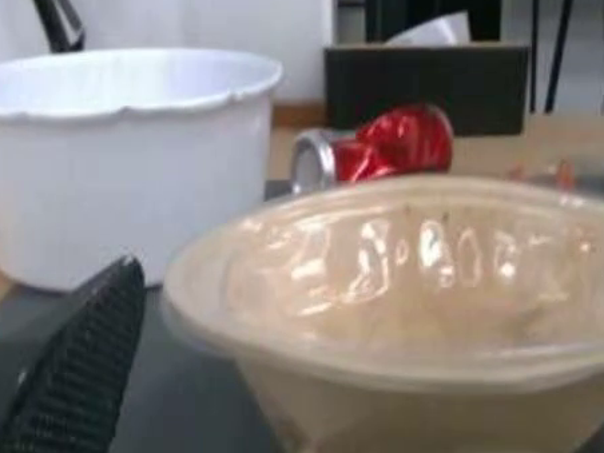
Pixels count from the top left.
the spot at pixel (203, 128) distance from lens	39 cm
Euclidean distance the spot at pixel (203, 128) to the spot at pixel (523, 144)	42 cm
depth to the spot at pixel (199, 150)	40 cm
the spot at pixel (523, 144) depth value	69 cm
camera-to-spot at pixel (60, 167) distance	38 cm
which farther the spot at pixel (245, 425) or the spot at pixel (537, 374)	The spot at pixel (245, 425)
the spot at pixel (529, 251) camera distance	30 cm
